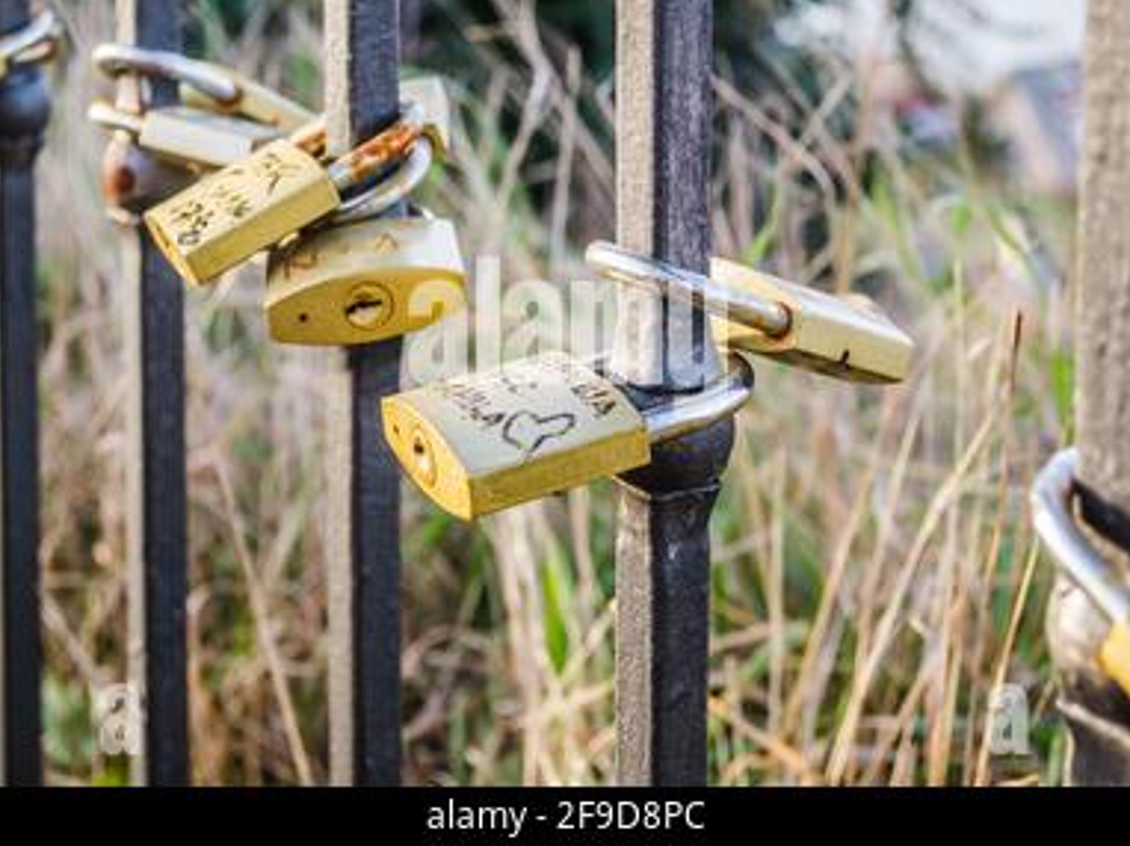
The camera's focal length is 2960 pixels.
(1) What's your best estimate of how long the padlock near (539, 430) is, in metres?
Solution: It measures roughly 0.055 metres.
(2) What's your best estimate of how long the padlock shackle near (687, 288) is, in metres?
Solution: It measures roughly 0.033 metres.
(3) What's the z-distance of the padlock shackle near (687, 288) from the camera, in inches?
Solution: The camera is 18.1 inches from the padlock shackle near (687, 288).
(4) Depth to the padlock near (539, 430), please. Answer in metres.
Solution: Looks like 0.451 metres.
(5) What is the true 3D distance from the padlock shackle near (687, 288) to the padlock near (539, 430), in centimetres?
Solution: Close to 3.3 centimetres.
